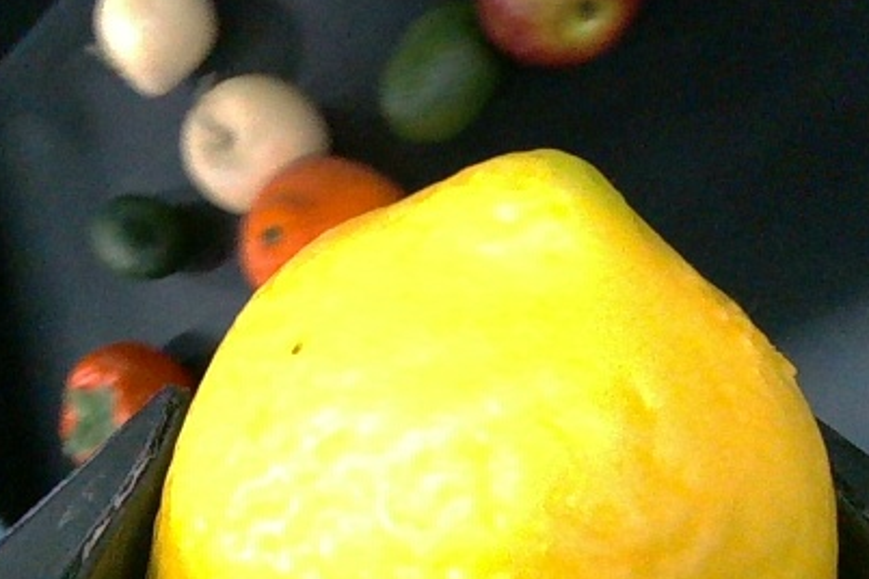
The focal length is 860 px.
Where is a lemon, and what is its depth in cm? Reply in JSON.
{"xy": [498, 456], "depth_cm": 6.3}
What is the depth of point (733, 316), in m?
0.075
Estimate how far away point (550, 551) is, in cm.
6.1
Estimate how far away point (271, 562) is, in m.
0.065
